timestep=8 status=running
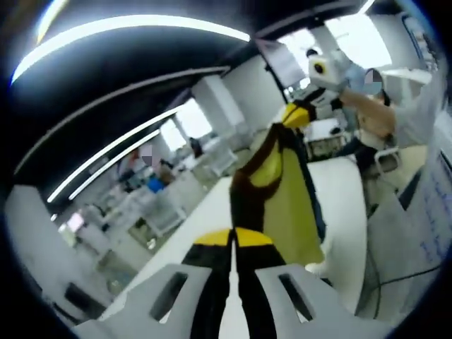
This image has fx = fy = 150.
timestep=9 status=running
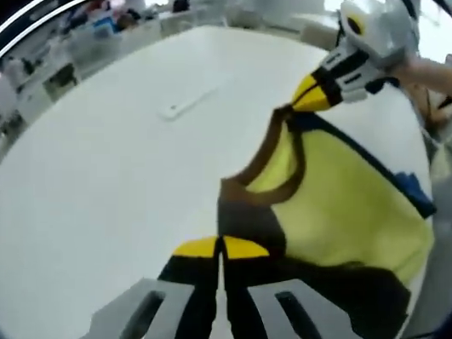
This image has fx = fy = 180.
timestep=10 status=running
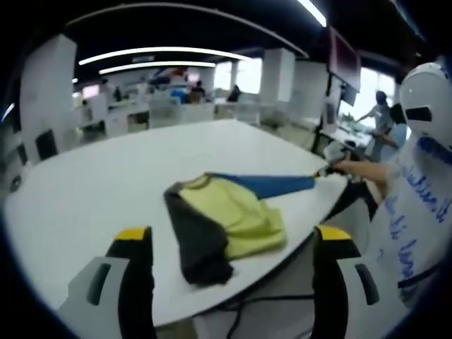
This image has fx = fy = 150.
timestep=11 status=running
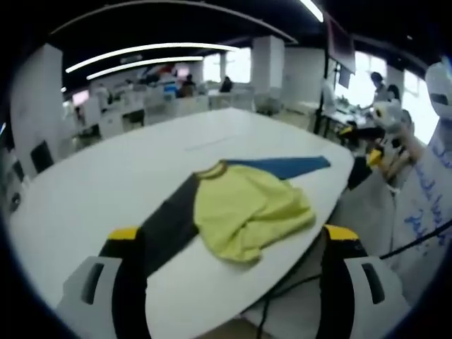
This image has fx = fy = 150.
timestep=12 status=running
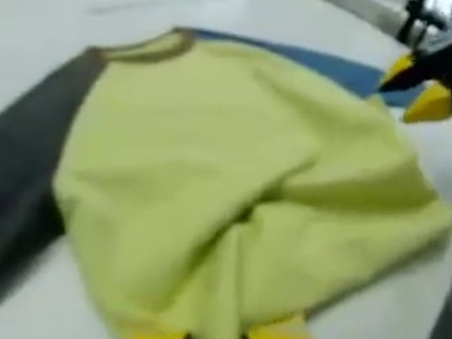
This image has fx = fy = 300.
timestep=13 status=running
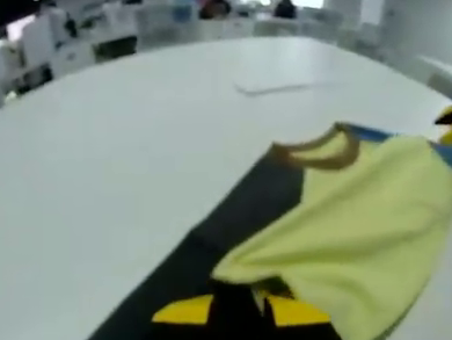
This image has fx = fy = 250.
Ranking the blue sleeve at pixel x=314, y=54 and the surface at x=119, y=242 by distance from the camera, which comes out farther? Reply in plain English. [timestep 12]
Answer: Looks like the blue sleeve at pixel x=314, y=54.
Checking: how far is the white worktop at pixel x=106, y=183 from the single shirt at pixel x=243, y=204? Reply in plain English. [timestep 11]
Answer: About 51 centimetres, straight-line.
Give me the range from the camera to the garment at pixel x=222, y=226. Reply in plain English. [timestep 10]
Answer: Approximately 33 centimetres.
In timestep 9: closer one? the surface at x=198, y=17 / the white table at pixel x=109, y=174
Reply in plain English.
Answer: The white table at pixel x=109, y=174 is in front.
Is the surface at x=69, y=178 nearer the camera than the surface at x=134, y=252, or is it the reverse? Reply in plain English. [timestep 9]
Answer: The surface at x=134, y=252 is nearer the lens.
